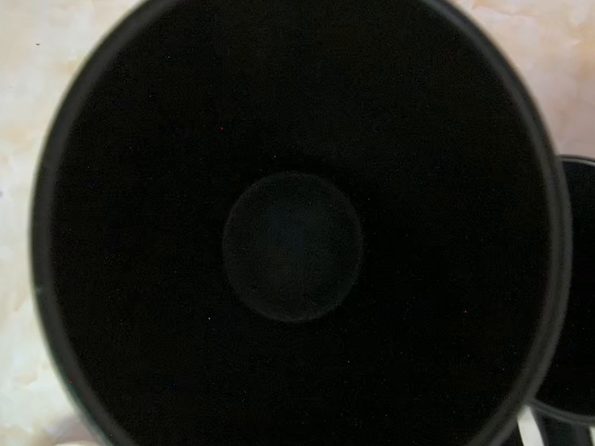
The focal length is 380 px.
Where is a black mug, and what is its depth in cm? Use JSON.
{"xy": [301, 235], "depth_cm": 15.9}
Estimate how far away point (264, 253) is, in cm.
15.8
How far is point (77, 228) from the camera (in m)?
0.067
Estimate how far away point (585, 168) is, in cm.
13.1
